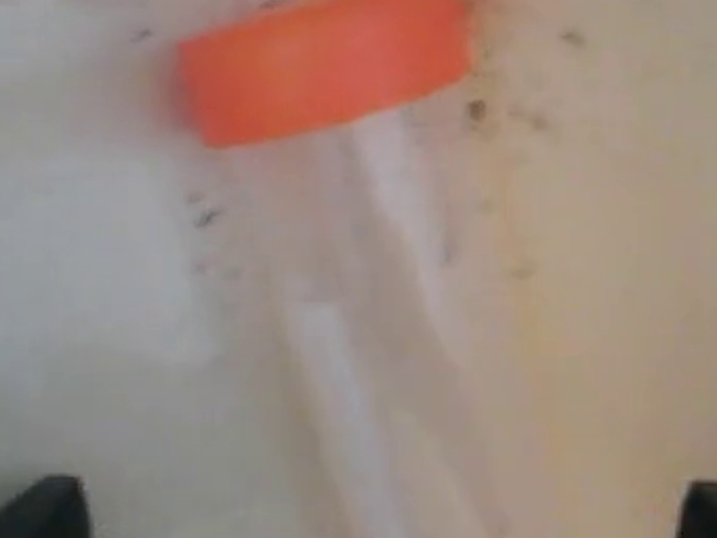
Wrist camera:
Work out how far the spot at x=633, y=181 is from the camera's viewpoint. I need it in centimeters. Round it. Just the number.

12

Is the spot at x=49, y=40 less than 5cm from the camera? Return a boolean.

False

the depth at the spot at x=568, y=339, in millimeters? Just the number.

141

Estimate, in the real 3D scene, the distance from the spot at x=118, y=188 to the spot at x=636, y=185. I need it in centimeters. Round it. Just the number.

6

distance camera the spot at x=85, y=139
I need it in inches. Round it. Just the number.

5

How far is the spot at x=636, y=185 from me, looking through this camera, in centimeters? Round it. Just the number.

12

